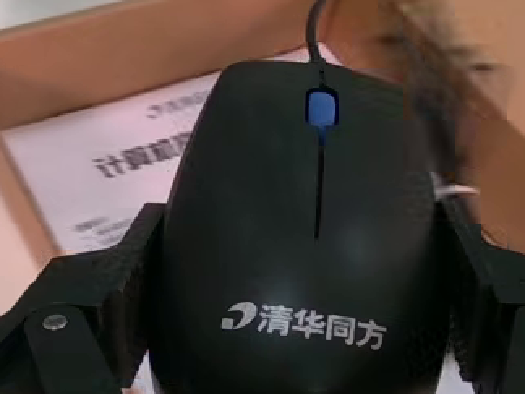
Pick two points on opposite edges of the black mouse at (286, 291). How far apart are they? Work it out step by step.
Physical span: about 5.7 cm
Opposite edges: (158, 277), (448, 309)
Span in the image = sqrt((448 - 158)^2 + (309 - 277)^2) = 292 px
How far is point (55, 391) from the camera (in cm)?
9.6
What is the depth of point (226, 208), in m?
0.13
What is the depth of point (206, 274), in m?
0.13
